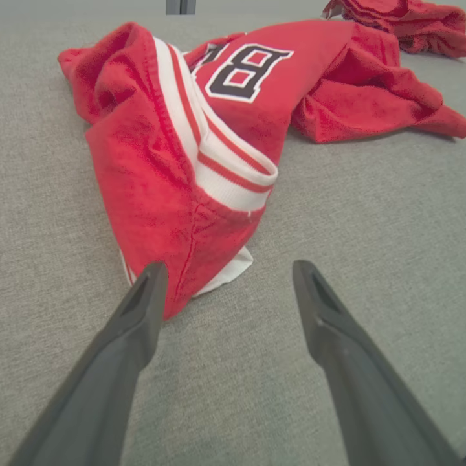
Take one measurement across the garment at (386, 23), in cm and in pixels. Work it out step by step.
Actual size ≈ 18.3 cm
Opposite edges: (324, 16), (465, 32)
Apparent size = √((465 - 324)² + (32 - 16)²) = 142 px
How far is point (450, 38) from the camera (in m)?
0.389
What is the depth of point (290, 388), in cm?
15.6
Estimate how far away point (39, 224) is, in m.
0.165
